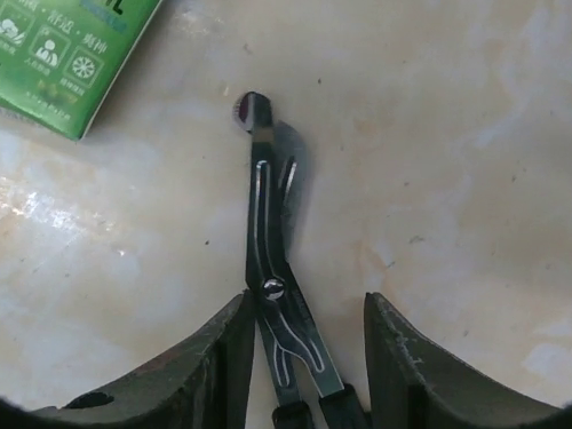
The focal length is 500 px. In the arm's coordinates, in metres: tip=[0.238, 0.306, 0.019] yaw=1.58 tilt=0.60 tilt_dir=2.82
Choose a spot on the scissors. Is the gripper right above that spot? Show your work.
Scissors: pixel (286, 324)
Spot straight below the gripper: (306, 300)
Offset right in the picture ≈ -0.006 m
Offset up in the picture ≈ -0.007 m
Picture right, in the arm's axes = (cos(yaw), sin(yaw)) = (cos(1.58), sin(1.58)) = (-0.009, 1.000)
Picture up, in the arm's axes = (-sin(yaw), cos(yaw)) = (-1.000, -0.009)
Move = offset right * picture right + offset up * picture up = -0.006 * (-0.009, 1.000) + (-0.007) * (-1.000, -0.009) = (0.007, -0.006) m
Goal = tip + move = (0.238, 0.306) + (0.007, -0.006) = (0.245, 0.300) m
Distance to move = sqrt(0.007^2 + (-0.006)^2) = 0.009 m
Lined up (within 0.02 m)? 0.009 < 0.02, so yes
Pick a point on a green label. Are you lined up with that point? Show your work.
Green label: pixel (44, 18)
Spot straight below the gripper: (306, 300)
Offset right in the picture ≈ -0.059 m
Offset up in the picture ≈ 0.077 m
Picture right, in the arm's axes = (cos(yaw), sin(yaw)) = (cos(1.58), sin(1.58)) = (-0.009, 1.000)
Picture up, in the arm's axes = (-sin(yaw), cos(yaw)) = (-1.000, -0.009)
Move = offset right * picture right + offset up * picture up = -0.059 * (-0.009, 1.000) + 0.077 * (-1.000, -0.009) = (-0.076, -0.060) m
Goal = tip + move = (0.238, 0.306) + (-0.076, -0.060) = (0.162, 0.246) m
Distance to move = sqrt((-0.076)^2 + (-0.060)^2) = 0.097 m
Lined up (within 0.02 m)? 0.097 >= 0.02, so no
